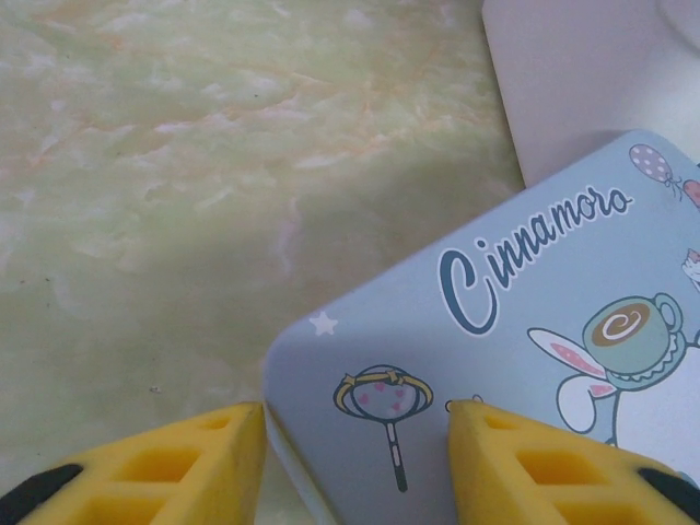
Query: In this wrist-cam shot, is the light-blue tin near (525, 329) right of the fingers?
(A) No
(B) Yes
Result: (B)
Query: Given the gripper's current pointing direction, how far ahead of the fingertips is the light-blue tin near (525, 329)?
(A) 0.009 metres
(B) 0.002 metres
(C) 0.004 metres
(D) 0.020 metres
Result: (D)
